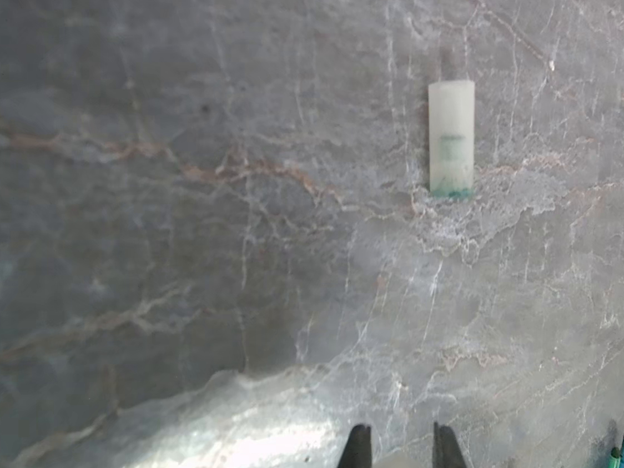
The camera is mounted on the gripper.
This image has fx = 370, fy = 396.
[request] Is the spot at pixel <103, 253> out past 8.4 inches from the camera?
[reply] No
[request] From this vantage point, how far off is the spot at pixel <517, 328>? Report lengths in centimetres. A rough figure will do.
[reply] 17 centimetres
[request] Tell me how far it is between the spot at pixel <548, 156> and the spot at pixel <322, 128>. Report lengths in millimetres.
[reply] 120 millimetres
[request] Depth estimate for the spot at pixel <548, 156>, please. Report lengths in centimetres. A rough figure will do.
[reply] 16 centimetres
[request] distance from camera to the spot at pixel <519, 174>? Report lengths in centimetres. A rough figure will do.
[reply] 15 centimetres
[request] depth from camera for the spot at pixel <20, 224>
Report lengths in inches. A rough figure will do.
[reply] 3 inches
